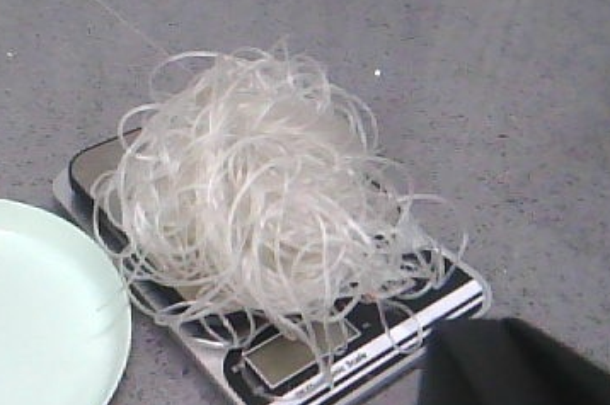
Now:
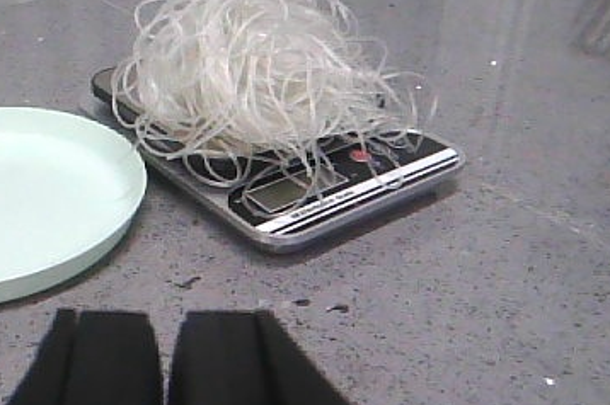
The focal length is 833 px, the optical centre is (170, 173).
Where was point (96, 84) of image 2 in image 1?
[74, 175]
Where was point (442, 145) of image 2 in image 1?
[465, 275]
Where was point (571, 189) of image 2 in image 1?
[604, 325]
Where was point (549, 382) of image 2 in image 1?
out of view
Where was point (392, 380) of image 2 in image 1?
out of view
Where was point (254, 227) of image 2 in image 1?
out of view
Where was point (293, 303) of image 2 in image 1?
out of view
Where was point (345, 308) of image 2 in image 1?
out of view
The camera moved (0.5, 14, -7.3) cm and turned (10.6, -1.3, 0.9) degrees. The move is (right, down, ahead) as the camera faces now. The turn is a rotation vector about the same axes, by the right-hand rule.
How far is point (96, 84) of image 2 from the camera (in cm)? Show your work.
Match in image 1: (74, 175)
Lens distortion: small
Corrected for the turn = (74, 175) rotated by (-10.6, 1.3, -0.9) degrees = (93, 332)
Parallax in y = 332 - 84 = 248 px
Pixels from centre = 332 - 173 = 159 px
Depth = (focal length × move down - pixels from centre × move ahead) / parallax = (833 × 14 - 159 × (-7.3)) / 248 = (11662 - (-1160.7)) / 248 = 12822.7 / 248 = 51.7 cm
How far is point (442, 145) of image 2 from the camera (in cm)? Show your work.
Match in image 1: (465, 275)
Lens distortion: small
Corrected for the turn = (465, 275) rotated by (-10.6, 1.3, -0.9) degrees = (502, 433)
Parallax in y = 433 - 145 = 288 px
Pixels from centre = 433 - 173 = 260 px
Depth = (focal length × move down - pixels from centre × move ahead) / parallax = (833 × 14 - 260 × (-7.3)) / 288 = (11662 - (-1898)) / 288 = 13560 / 288 = 47.1 cm
